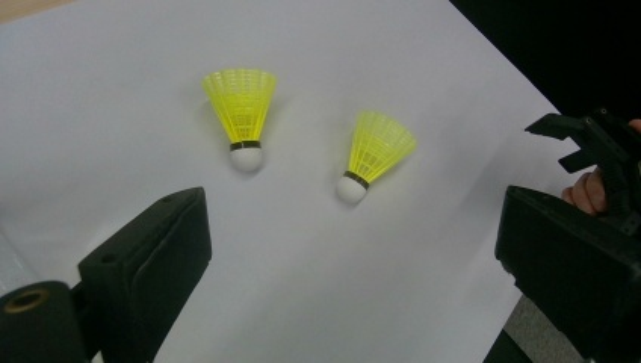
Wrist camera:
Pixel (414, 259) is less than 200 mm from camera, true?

no

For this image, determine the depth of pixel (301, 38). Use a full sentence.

Pixel (301, 38) sits 365 mm from the camera.

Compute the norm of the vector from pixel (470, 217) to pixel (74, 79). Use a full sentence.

Pixel (470, 217) and pixel (74, 79) sit about 399 mm from each other.

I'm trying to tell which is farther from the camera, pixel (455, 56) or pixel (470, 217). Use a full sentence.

Between pixel (455, 56) and pixel (470, 217), the object deeper in the scene is pixel (455, 56).

